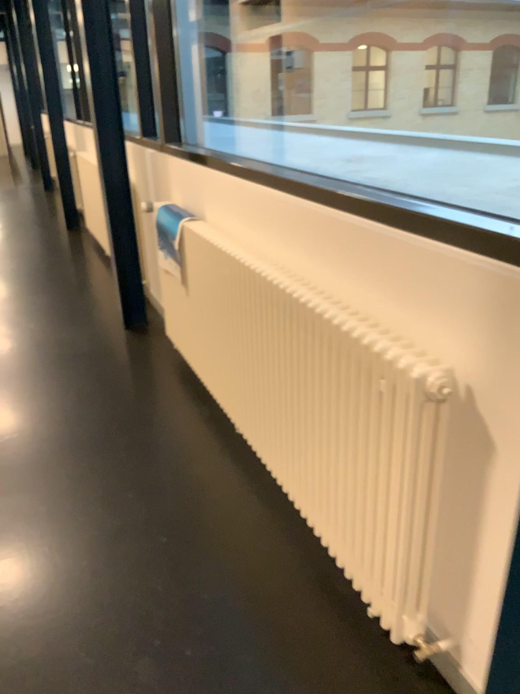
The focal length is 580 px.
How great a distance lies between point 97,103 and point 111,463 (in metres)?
2.04

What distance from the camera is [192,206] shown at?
9.25ft

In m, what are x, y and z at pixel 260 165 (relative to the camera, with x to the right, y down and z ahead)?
(0.00, -0.66, 2.22)

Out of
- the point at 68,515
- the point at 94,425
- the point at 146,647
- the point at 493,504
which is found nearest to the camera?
the point at 493,504

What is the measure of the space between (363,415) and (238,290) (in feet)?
2.81

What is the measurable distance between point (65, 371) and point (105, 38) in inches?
71.2

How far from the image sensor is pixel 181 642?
5.15 feet

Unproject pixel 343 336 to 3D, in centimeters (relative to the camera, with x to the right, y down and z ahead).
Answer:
(21, -1, 142)

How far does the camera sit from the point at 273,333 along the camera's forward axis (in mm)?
1860

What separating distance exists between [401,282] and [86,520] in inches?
54.3

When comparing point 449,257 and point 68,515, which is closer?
point 449,257

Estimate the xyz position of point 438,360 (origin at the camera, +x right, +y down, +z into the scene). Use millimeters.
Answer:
(379, 45, 1226)

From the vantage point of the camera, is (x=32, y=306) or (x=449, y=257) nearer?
(x=449, y=257)

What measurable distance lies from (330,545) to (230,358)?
866mm

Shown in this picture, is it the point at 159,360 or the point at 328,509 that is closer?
the point at 328,509

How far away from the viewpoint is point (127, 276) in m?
3.66

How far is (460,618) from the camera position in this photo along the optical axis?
4.53 ft

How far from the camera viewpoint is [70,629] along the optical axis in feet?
5.32

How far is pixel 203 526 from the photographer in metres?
1.99

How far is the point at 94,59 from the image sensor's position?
3162mm

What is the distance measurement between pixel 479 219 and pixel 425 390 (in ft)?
1.19

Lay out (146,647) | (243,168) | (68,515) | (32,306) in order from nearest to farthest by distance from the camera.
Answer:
1. (146,647)
2. (68,515)
3. (243,168)
4. (32,306)

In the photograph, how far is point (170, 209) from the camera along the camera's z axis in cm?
302
